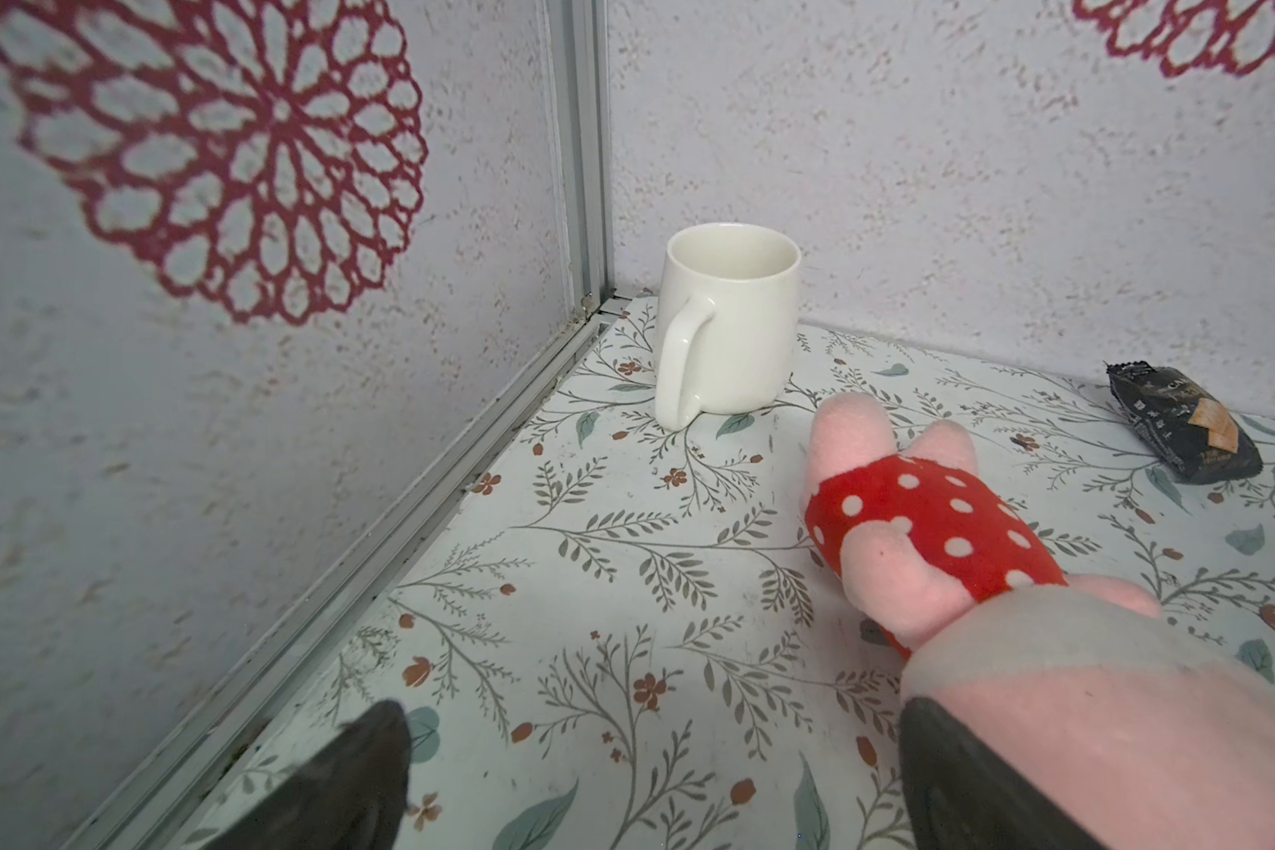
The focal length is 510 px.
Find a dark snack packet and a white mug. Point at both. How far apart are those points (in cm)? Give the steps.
Dark snack packet: at (1179, 421), depth: about 29.0 cm
White mug: at (728, 318), depth: about 27.8 cm
Offset across the image: about 26.6 cm
Depth offset = 29.0 - 27.8 = 1.2 cm
Distance = sqrt(offset across the image^2 + depth offset^2) = sqrt(26.6^2 + 1.2^2) = 26.6 cm
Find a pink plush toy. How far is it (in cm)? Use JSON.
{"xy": [936, 530], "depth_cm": 18.1}
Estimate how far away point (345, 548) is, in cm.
30.0
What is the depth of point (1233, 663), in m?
0.128
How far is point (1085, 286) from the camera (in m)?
0.365
